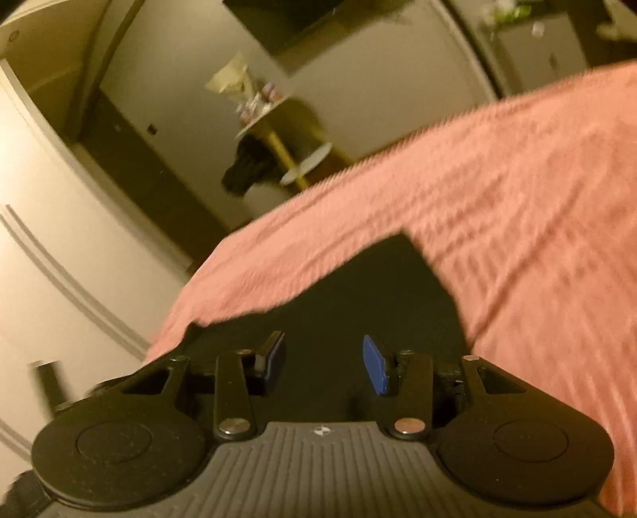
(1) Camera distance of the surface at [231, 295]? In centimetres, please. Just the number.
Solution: 54.3
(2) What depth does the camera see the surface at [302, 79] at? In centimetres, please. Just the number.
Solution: 163.9
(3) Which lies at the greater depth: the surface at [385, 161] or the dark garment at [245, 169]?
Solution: dark garment at [245, 169]
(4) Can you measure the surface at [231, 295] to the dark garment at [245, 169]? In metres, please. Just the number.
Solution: 1.574
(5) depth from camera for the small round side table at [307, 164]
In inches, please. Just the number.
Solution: 71.3
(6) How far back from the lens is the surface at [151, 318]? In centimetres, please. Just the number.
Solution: 137.0
